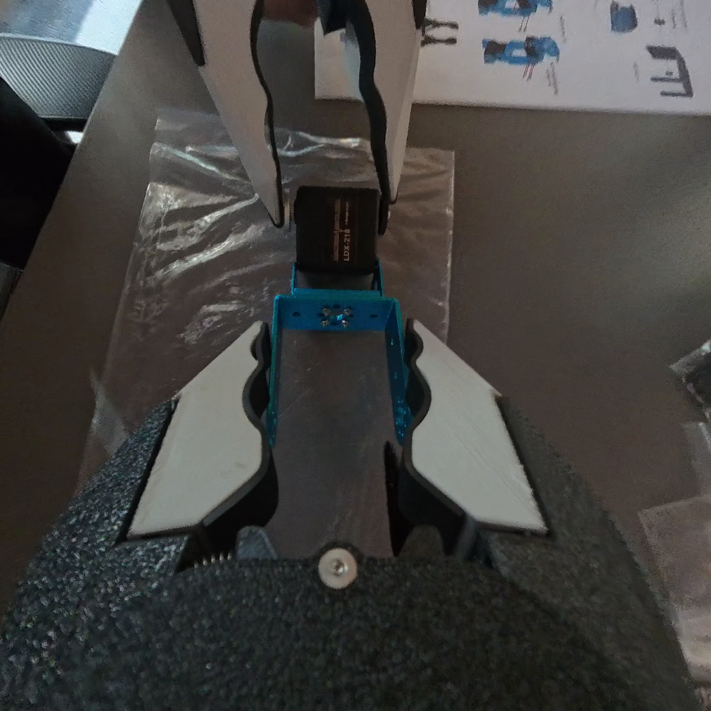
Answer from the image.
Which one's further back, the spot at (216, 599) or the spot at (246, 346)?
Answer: spot at (246, 346)
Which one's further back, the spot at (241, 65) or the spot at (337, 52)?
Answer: spot at (337, 52)
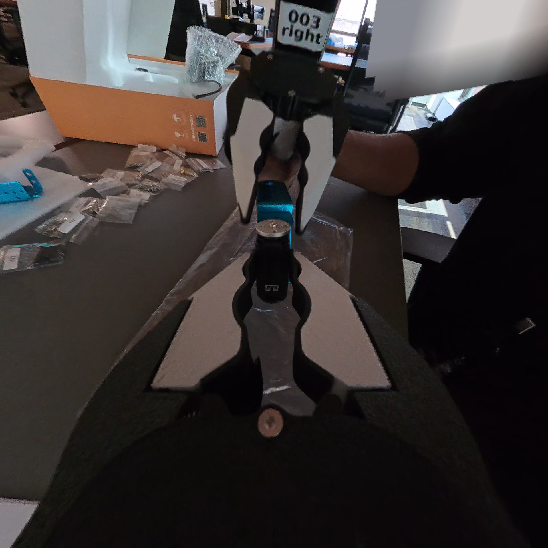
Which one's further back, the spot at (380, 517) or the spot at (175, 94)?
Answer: spot at (175, 94)
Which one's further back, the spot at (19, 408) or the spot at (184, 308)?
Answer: spot at (19, 408)
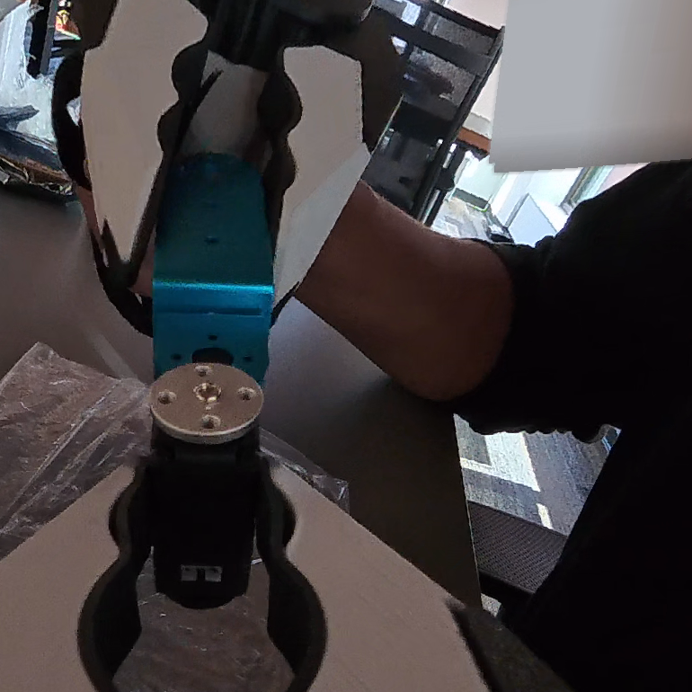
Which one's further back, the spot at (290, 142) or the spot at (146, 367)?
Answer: spot at (146, 367)
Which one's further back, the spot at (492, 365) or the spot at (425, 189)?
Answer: spot at (425, 189)
